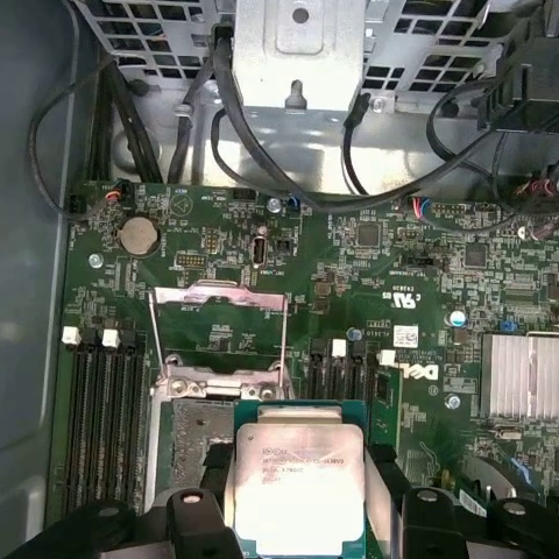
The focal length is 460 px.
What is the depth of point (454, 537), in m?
0.09
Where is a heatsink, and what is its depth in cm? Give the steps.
Position in the image: (529, 375)
Edges: (528, 418), (531, 335)
Span in the image = sqrt((531 - 528)^2 + (418 - 335)^2) = 83 px
Physical span ≈ 4.2 cm
Distance = focal length * physical span / span in the image = 460 * 4.2 / 83 = 23.3 cm
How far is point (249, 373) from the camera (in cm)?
23.5
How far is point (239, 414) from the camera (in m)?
0.16
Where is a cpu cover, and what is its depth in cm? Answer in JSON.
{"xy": [220, 291], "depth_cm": 24.1}
